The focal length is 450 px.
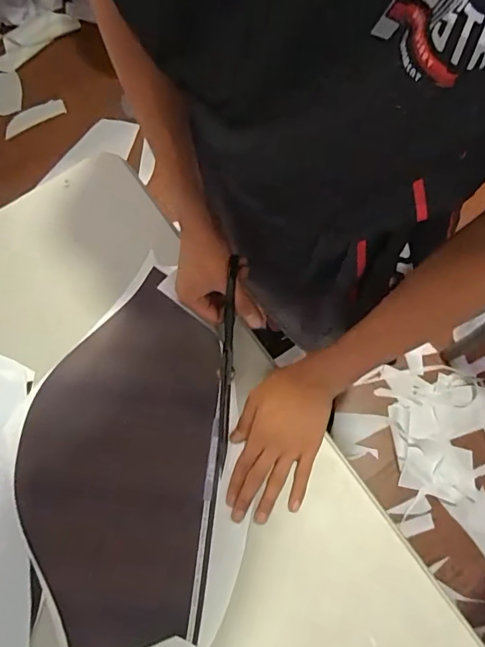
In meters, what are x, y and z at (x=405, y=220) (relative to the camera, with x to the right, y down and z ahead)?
(0.132, -0.083, 0.362)

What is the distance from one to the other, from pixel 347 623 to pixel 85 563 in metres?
0.280

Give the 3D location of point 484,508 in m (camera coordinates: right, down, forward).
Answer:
(0.639, 0.489, 1.152)

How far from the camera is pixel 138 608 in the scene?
18.13 inches

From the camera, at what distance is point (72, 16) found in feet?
6.090

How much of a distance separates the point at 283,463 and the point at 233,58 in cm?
37.2

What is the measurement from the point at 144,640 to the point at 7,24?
216.5 centimetres

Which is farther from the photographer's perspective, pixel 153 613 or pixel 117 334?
pixel 117 334

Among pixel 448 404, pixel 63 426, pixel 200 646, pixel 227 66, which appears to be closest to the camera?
pixel 227 66

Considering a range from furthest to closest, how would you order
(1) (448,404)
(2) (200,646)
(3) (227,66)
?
(1) (448,404) > (2) (200,646) > (3) (227,66)

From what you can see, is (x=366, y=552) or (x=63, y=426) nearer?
(x=366, y=552)

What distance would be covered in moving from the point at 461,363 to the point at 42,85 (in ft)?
5.820

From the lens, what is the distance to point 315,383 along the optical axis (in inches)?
17.77

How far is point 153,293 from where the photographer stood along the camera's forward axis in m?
0.575

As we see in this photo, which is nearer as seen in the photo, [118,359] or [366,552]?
[366,552]

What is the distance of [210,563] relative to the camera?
0.475 meters

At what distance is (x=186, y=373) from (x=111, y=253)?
0.665ft

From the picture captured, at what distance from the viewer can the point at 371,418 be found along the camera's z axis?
1254 mm

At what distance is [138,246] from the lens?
24.53 inches

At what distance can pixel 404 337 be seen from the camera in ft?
1.287

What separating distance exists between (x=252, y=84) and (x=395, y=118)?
96mm

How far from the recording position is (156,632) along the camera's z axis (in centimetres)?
45.2

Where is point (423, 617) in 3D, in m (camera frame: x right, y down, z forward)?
(0.182, 0.294, 0.434)
